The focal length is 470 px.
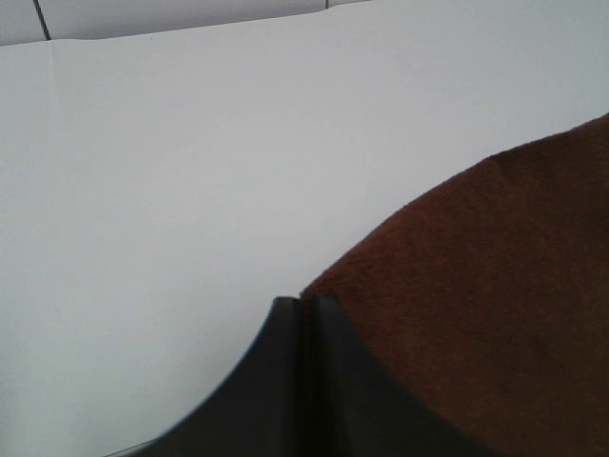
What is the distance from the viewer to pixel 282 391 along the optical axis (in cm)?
7.6

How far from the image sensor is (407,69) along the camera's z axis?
0.533 metres

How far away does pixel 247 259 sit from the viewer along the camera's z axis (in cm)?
29.4

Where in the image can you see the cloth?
(485, 305)

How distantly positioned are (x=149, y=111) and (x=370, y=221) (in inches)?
10.32

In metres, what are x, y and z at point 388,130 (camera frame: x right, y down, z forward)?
(0.077, -0.069, 0.422)

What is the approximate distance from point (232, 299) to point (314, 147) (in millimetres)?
178

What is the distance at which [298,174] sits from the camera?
1.211 feet

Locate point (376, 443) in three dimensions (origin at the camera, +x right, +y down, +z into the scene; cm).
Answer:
(0.9, 3.0, 6.1)

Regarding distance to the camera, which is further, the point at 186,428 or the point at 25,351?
the point at 25,351

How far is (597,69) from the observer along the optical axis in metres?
0.525

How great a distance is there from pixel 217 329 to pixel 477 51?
1.582 ft

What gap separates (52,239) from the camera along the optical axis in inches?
12.27

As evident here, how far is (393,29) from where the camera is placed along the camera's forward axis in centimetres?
64.7

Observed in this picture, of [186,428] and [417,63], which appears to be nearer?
[186,428]

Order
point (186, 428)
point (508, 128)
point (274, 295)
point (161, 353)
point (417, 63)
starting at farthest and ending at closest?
1. point (417, 63)
2. point (508, 128)
3. point (274, 295)
4. point (161, 353)
5. point (186, 428)

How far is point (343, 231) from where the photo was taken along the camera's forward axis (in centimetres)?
31.3

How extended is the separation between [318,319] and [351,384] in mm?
25
